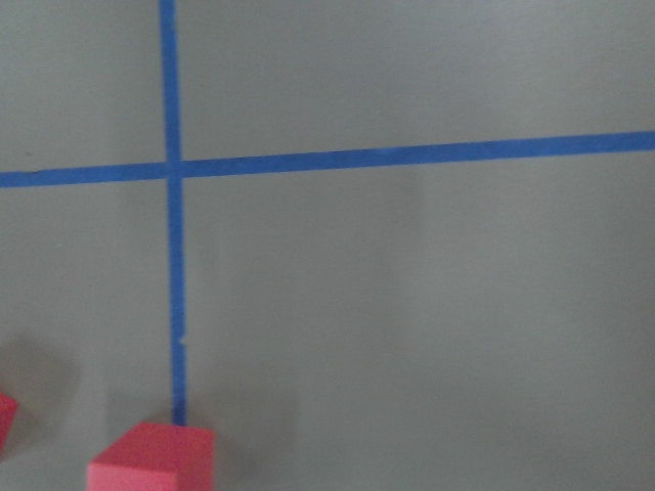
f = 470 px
lens-to-point (465, 117) distance - 27 centimeters
point (532, 139) ↔ point (400, 322) distance - 13 centimeters
lens-to-point (532, 139) distance - 27 centimeters
camera-to-point (592, 187) distance - 27 centimeters
